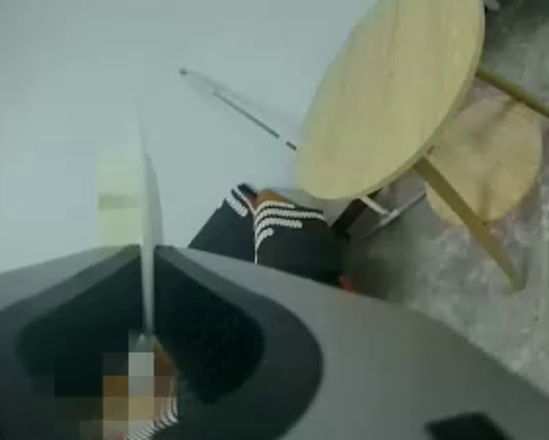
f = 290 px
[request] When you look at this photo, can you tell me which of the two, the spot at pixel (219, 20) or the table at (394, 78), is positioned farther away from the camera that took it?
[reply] spot at pixel (219, 20)
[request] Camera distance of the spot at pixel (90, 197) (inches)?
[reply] 51.9
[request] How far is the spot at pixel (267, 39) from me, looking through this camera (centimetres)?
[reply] 101.9
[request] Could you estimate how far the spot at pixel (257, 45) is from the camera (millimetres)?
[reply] 1026
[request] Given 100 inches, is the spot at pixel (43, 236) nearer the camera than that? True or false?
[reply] true
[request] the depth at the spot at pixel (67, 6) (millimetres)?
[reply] 759
